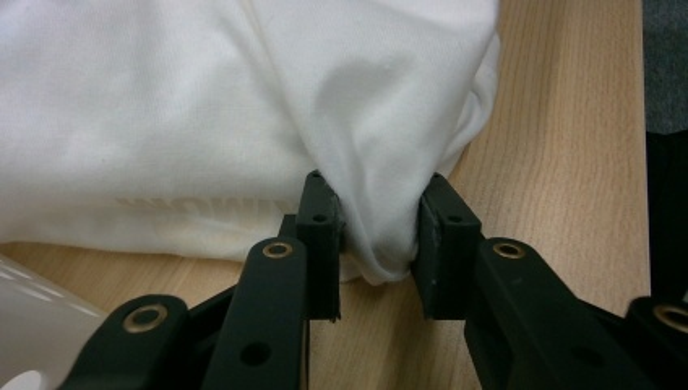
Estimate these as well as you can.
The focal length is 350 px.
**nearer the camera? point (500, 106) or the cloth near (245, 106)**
the cloth near (245, 106)

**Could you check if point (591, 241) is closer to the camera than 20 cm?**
yes

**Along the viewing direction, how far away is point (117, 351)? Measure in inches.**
roughly 2.0 in

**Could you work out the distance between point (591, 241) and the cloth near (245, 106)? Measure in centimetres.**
roughly 10.8 cm

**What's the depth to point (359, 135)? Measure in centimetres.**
roughly 8.6 cm

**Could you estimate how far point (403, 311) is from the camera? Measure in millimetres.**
roughly 104 mm

